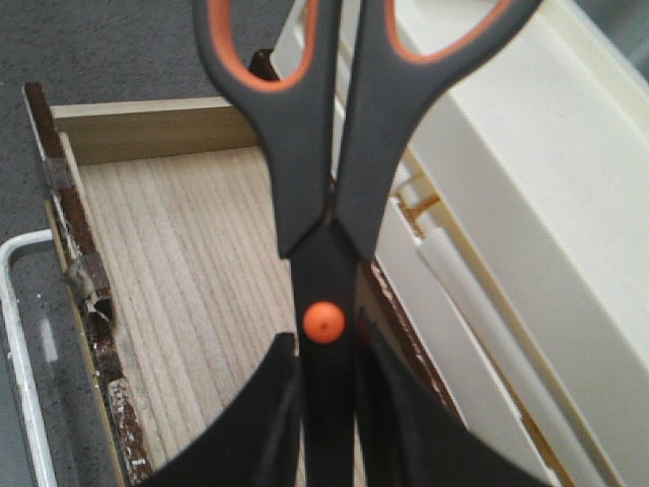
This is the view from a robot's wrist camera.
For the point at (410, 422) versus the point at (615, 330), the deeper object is the point at (615, 330).
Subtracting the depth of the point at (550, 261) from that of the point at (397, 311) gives 73mm.
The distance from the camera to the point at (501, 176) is 226mm.
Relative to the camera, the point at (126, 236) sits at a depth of 328mm.
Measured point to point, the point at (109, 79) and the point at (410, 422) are 548mm apart.
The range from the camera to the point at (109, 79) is 532mm.
